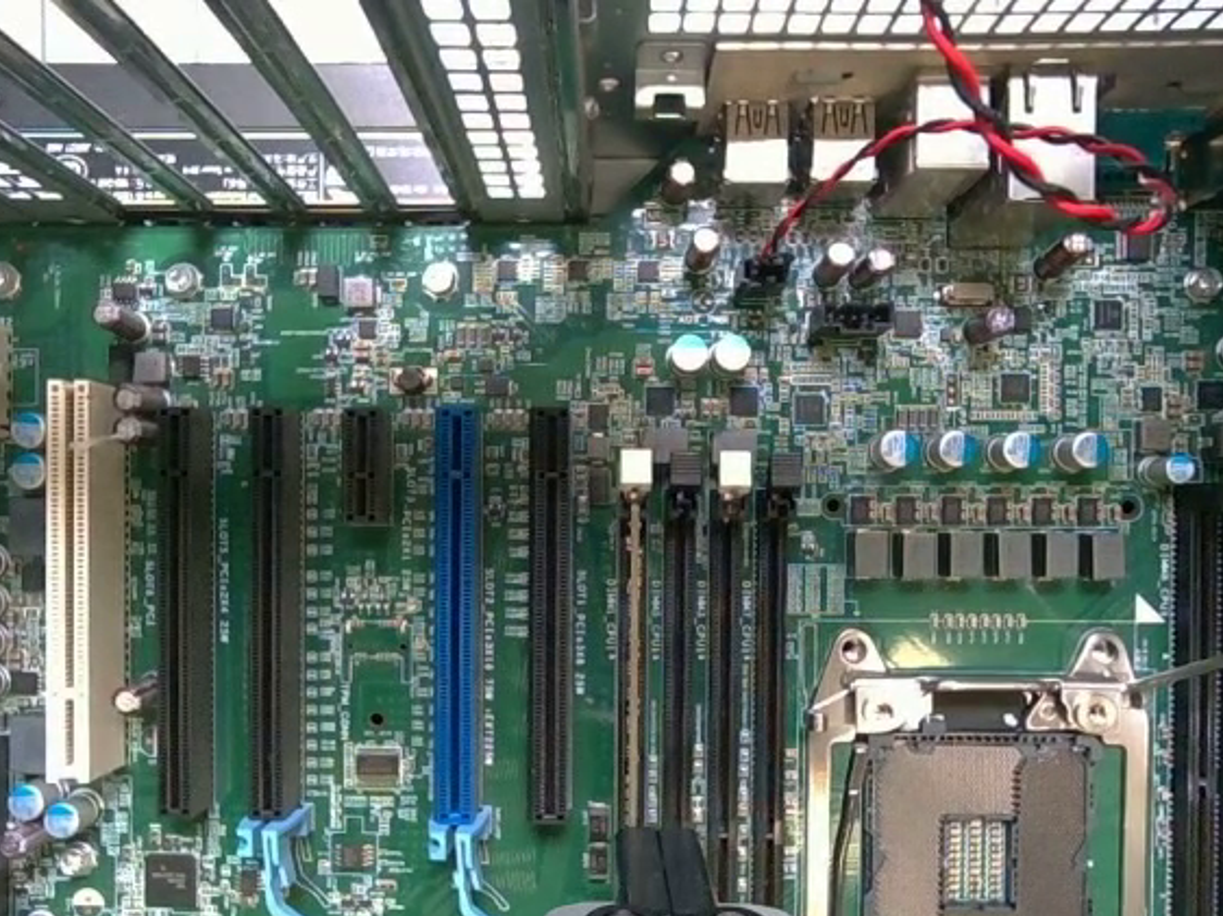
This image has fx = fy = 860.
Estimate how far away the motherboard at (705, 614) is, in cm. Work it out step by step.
True size ≈ 26.7 cm
Edge pixels: (10, 629), (1178, 605)
Size in the image = sqrt((1178 - 10)^2 + (629 - 605)^2) = 1168 px
Distance from the camera = focal length * true size / size in the image = 860 * 26.7 / 1168 = 19.7 cm
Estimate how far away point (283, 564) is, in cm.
19.4
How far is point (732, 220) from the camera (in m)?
0.193
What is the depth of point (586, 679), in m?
0.194
